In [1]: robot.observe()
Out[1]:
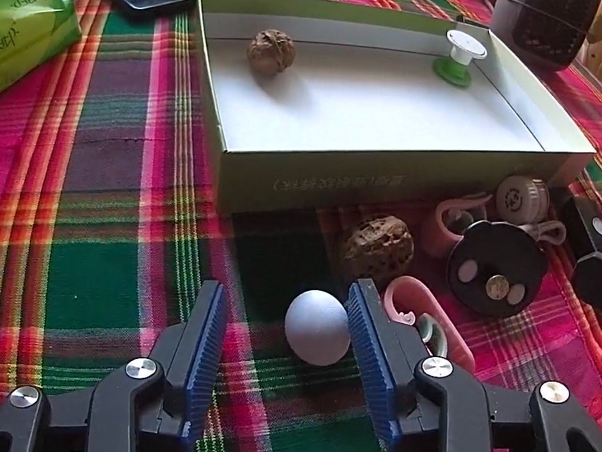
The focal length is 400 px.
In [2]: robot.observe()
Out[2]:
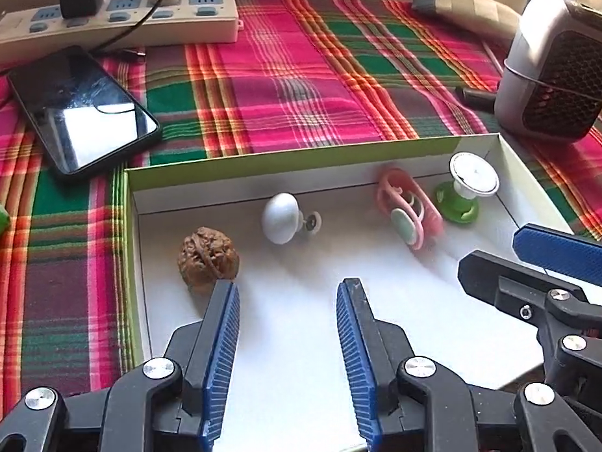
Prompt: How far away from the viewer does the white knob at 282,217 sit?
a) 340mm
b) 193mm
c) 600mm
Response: b

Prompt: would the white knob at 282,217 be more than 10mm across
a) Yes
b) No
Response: a

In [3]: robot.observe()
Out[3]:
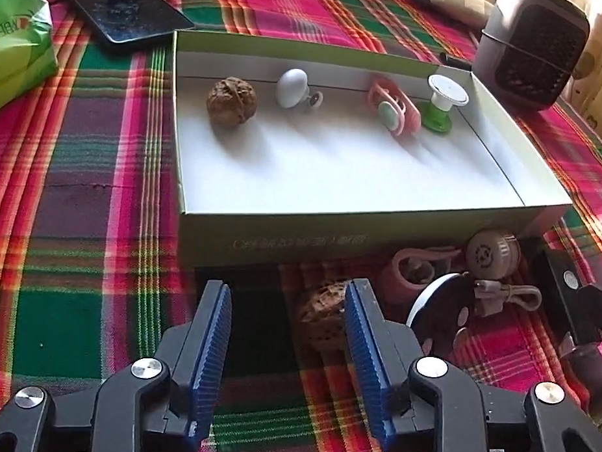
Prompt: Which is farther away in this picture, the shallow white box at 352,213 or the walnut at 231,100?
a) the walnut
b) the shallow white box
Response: a

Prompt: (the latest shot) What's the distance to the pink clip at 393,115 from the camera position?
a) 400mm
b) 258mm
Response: b

